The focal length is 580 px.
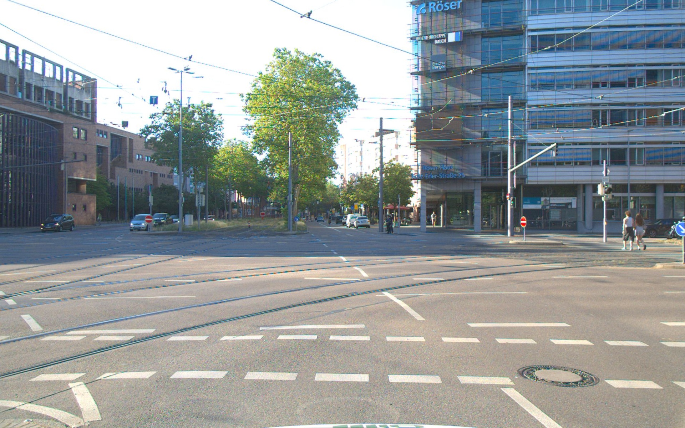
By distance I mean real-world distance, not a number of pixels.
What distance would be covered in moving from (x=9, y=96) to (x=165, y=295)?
2575 inches

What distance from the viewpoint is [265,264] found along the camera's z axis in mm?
19083

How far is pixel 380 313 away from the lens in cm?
931

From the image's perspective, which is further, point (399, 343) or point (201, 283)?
point (201, 283)

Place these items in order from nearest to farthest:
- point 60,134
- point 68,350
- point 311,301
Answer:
1. point 68,350
2. point 311,301
3. point 60,134

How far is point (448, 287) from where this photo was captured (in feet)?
42.1

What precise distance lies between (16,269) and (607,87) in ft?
160

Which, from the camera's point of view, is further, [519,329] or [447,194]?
[447,194]

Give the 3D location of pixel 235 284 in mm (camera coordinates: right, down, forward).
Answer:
(-2554, 1602, 13061)

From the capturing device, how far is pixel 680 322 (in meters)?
8.71

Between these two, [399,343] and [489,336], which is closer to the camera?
[399,343]

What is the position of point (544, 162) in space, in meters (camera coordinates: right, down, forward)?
(17.61, -4.09, 51.60)

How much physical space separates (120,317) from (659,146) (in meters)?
51.9

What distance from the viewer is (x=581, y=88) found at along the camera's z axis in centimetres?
5137

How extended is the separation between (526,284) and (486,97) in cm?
4230

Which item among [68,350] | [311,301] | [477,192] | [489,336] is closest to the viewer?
[68,350]

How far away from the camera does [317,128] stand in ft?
208

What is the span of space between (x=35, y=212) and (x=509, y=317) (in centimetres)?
6752

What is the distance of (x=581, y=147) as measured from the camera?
51039mm

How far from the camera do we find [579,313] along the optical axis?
9.37 meters

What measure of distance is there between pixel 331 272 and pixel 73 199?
7094 centimetres

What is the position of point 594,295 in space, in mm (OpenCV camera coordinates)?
(4861, 1606, 11353)

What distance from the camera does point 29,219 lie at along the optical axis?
209 ft
